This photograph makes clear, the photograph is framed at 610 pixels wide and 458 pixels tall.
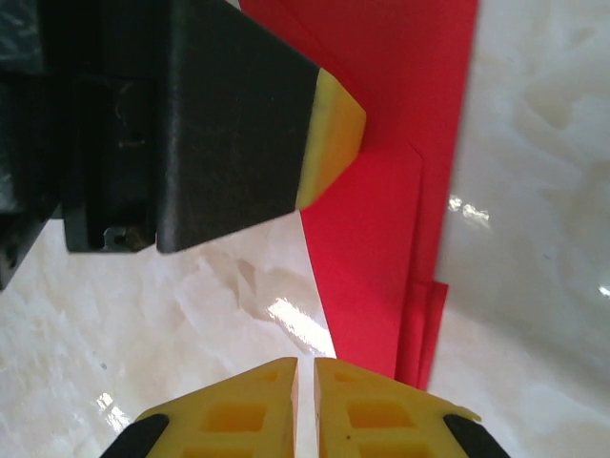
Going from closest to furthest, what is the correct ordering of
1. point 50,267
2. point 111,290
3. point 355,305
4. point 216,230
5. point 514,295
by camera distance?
point 216,230 < point 514,295 < point 355,305 < point 111,290 < point 50,267

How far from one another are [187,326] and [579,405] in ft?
0.485

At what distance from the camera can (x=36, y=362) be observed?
24.1 centimetres

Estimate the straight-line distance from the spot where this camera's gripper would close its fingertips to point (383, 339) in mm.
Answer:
43

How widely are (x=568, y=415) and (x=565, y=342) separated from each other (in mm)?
21

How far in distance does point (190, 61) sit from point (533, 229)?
97 mm

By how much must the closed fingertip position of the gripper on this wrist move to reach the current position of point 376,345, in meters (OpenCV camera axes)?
(0.024, 0.004, 0.036)

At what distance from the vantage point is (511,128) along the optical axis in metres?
0.105

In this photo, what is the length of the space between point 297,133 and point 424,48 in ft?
0.200

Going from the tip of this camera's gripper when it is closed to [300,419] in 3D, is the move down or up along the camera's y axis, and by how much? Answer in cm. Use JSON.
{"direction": "down", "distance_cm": 3.8}

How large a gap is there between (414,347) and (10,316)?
271 mm

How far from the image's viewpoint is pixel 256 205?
8.6cm

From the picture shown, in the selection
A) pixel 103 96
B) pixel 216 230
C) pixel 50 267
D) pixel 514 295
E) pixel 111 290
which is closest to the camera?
pixel 103 96

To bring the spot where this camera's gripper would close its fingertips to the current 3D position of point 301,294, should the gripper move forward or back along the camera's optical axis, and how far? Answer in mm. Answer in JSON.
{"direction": "forward", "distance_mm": 49}

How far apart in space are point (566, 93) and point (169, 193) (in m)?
0.103

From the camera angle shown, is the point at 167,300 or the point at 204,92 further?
the point at 167,300

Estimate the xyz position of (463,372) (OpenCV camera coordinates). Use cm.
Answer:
(4.9, 4.4, 11.6)

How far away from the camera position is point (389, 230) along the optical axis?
4.88 inches

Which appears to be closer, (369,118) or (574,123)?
(574,123)

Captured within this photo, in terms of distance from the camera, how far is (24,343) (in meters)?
0.247

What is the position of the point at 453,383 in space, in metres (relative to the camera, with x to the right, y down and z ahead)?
(0.047, 0.048, 0.118)

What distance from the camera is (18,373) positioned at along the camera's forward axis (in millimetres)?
254

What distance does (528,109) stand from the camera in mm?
102

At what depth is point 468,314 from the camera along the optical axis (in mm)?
114

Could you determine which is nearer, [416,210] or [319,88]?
[319,88]

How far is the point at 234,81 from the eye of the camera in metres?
0.068

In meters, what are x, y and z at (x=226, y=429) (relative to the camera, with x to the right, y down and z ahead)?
(-0.015, 0.038, 0.072)
